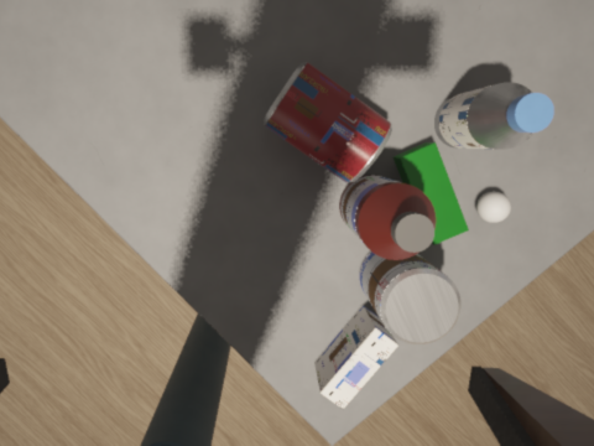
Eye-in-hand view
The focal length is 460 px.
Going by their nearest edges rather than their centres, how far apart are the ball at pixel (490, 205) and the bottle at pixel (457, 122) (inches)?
2.1
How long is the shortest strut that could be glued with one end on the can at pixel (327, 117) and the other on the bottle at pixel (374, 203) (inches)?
0.2
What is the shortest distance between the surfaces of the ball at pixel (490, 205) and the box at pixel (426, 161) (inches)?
0.8
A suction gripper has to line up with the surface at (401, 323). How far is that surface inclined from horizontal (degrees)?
0
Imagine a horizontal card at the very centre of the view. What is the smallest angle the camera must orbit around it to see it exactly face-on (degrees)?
10
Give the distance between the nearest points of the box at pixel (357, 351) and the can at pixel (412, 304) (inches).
0.4
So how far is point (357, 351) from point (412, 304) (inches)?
3.4
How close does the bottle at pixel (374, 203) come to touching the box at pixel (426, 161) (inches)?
0.4
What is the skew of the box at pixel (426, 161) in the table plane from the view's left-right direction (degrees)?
67
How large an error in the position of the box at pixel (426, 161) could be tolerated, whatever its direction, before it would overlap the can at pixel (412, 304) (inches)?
0.7
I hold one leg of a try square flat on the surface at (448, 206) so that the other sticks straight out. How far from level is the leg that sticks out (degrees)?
90
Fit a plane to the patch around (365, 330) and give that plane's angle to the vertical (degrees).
1
